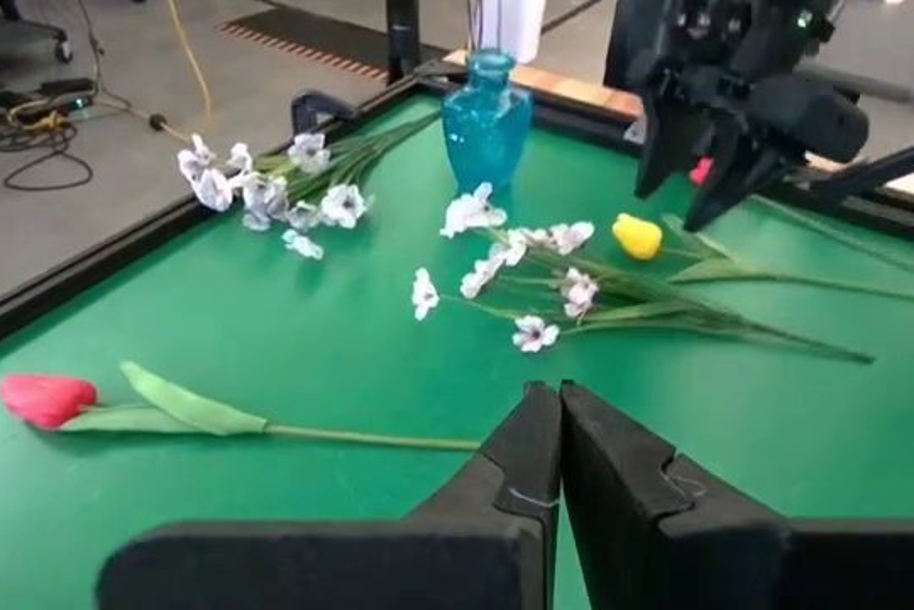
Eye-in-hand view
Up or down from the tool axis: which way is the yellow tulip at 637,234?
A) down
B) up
A
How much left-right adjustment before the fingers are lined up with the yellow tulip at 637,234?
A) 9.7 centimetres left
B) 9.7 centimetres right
B
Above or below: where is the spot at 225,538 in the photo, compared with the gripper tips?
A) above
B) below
B
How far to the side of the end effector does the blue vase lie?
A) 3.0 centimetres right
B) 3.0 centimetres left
B
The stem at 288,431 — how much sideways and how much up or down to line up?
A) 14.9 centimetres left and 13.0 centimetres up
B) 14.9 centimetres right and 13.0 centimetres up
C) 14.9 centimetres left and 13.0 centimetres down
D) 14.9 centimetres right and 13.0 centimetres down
C
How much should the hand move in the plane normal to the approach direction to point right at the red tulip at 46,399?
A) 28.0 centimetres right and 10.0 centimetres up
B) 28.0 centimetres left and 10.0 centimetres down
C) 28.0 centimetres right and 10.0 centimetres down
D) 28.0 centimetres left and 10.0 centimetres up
B
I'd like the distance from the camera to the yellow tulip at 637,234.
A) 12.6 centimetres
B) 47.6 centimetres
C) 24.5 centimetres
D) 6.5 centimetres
B
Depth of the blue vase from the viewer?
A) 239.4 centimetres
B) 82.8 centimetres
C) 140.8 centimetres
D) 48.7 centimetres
D
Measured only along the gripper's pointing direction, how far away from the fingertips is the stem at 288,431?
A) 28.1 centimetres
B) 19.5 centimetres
B
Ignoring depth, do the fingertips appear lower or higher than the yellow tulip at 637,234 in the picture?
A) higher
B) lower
B
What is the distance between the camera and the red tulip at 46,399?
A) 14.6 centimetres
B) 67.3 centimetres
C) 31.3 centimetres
C
